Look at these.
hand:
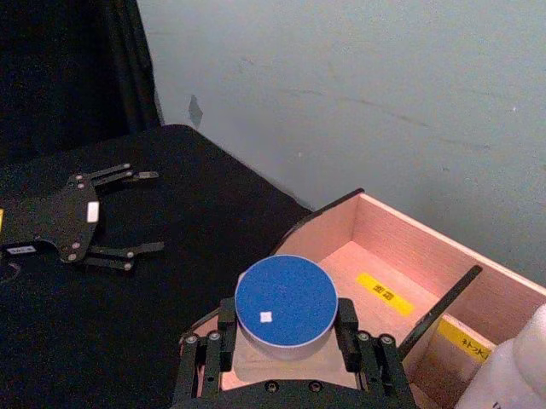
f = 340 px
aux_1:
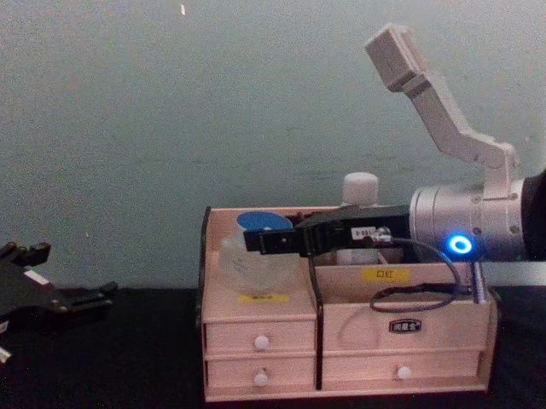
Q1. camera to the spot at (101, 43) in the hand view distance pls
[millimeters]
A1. 794 mm.

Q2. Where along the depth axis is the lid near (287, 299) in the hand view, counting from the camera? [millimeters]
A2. 147 mm.

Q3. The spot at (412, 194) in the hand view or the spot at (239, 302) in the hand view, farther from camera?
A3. The spot at (412, 194) in the hand view.

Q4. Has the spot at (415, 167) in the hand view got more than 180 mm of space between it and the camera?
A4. Yes.

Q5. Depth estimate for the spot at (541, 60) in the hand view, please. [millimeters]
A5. 229 mm.

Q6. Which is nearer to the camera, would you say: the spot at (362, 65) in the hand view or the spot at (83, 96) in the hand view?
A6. The spot at (362, 65) in the hand view.

